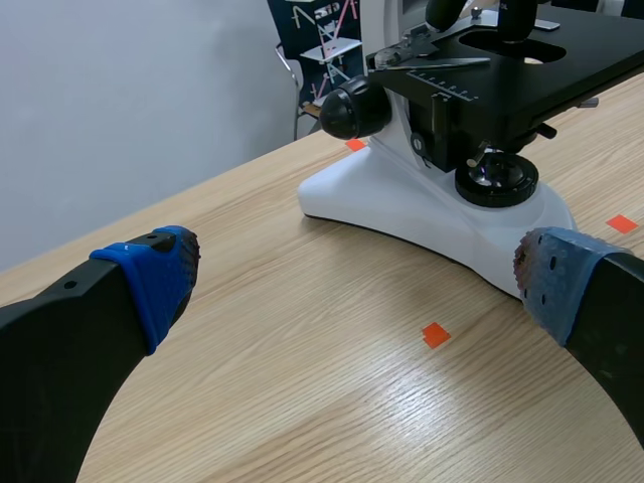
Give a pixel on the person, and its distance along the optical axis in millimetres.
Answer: I don't see any person in this image.
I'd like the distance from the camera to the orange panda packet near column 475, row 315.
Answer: I can't see the orange panda packet here.
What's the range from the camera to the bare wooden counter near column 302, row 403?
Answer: Roughly 311 mm from the viewpoint.
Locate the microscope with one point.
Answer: column 401, row 201
